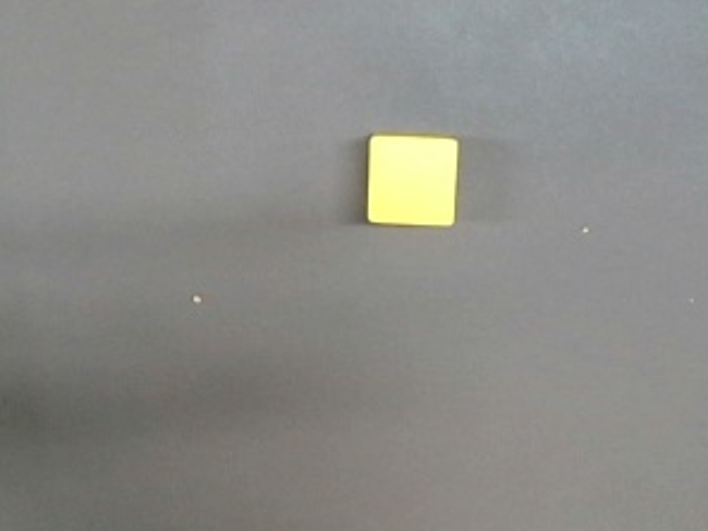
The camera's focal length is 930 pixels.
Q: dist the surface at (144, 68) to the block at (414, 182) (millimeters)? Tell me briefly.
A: 181 millimetres
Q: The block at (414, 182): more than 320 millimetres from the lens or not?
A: Yes.
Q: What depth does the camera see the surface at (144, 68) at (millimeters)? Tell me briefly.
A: Around 566 millimetres.
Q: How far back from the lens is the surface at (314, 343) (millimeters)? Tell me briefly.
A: 592 millimetres.
